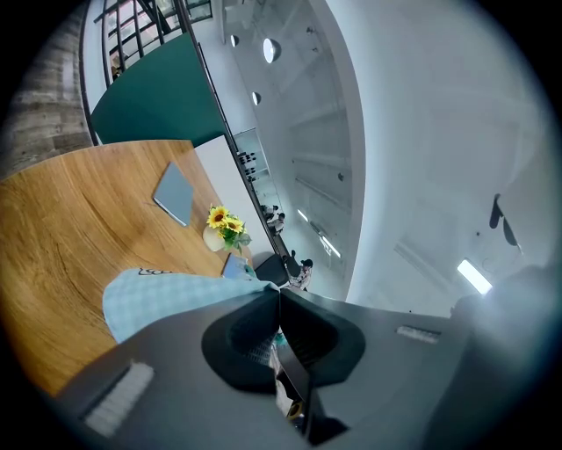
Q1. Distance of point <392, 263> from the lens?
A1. 2.38 metres

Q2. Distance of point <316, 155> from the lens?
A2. 3.64 metres

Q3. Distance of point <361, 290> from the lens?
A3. 3.04 metres

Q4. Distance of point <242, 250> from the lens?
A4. 0.97 metres

